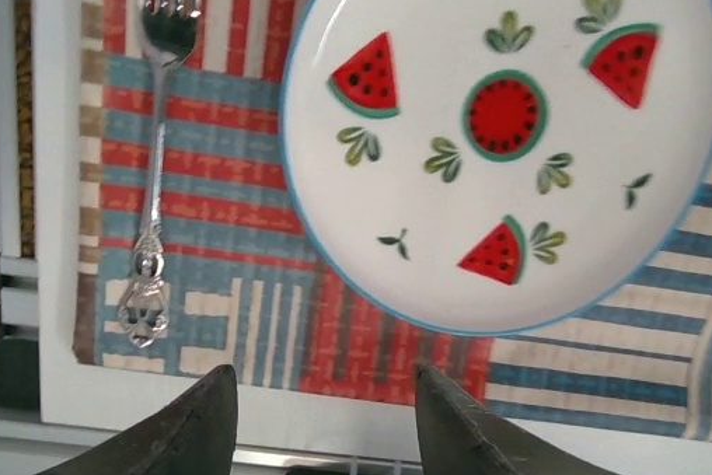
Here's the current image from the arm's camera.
If this photo were flipped horizontally, which side would the silver fork seen at 170,2 be on, left or right? Right.
From the camera's own point of view, is the silver fork seen at 170,2 toward its right or left? Left.
In a per-half count of items, which half's total, right or left, does the placemat seen at 672,358 add to? Right.
